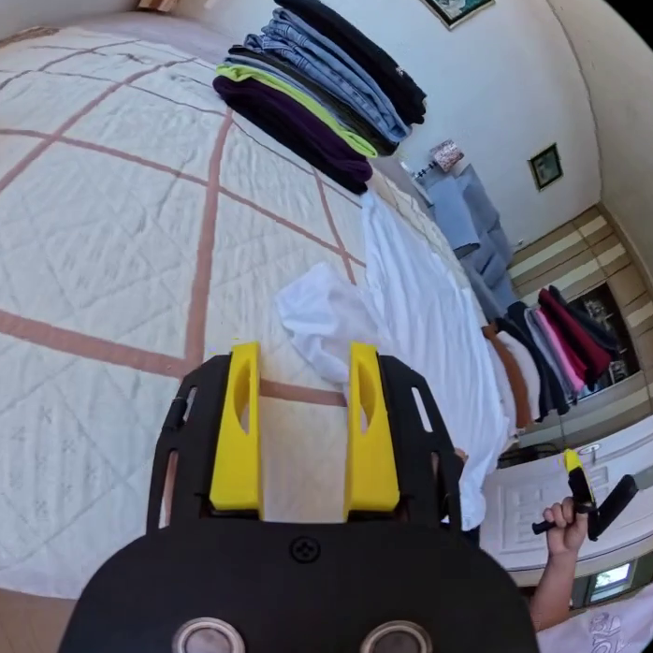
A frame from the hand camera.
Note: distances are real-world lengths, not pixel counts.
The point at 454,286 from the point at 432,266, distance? Measured point to point, the point at 454,286 and the point at 432,266 are 13.9 cm apart.
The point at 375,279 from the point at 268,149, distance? Measured point to point, the point at 375,279 and the point at 268,149 are 24.4 cm apart.
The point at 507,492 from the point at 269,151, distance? Measured point to point, the point at 507,492 and the point at 269,151 are 238.8 cm apart.
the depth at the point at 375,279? Relative to the camera, the point at 375,279 sits at a depth of 34.3 cm.
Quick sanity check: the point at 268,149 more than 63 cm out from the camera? Nope.
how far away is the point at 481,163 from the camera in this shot The z-distance from the camera to the point at 481,163 is 196.0 cm.
